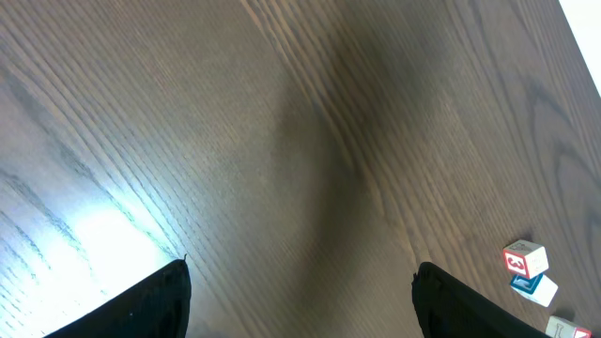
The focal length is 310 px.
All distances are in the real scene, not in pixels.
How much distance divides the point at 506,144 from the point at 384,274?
221 millimetres

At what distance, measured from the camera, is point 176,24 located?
264 mm

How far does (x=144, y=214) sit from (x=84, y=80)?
0.120 meters

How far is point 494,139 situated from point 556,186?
4.80 inches

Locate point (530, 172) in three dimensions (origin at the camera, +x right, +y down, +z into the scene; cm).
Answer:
(28.8, 0.3, 38.3)

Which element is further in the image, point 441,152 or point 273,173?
point 441,152

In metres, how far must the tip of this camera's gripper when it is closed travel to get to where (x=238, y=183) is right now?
0.199

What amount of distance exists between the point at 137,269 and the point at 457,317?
26.9cm

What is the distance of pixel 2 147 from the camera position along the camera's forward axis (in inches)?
9.19

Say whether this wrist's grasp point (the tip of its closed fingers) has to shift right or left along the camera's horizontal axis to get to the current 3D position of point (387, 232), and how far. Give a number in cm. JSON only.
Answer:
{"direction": "right", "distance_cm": 9.2}

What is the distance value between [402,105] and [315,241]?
172 mm

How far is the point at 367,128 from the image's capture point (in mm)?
318

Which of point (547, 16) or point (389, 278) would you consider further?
point (547, 16)

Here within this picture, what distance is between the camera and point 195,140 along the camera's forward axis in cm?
27.2

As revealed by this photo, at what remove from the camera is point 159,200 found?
0.266 meters

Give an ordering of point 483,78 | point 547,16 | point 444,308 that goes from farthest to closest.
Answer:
point 547,16, point 483,78, point 444,308

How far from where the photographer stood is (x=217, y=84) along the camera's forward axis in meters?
0.275

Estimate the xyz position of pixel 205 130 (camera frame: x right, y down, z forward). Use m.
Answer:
(-0.088, -0.035, 0.274)

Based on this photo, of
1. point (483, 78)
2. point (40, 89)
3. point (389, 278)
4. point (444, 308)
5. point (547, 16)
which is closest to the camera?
point (444, 308)

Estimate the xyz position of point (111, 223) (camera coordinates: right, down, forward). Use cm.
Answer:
(-16.2, 4.6, 25.6)

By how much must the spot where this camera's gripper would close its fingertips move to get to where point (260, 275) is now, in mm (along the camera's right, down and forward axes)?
(-40, 68, 198)

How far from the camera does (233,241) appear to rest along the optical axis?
28.5 cm

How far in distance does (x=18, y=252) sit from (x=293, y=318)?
0.241 meters

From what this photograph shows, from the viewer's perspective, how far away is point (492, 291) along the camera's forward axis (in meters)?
0.374

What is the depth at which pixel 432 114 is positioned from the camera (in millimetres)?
340

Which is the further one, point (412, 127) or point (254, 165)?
point (412, 127)

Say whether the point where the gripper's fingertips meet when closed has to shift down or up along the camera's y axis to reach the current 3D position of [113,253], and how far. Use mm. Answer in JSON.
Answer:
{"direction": "down", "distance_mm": 38}
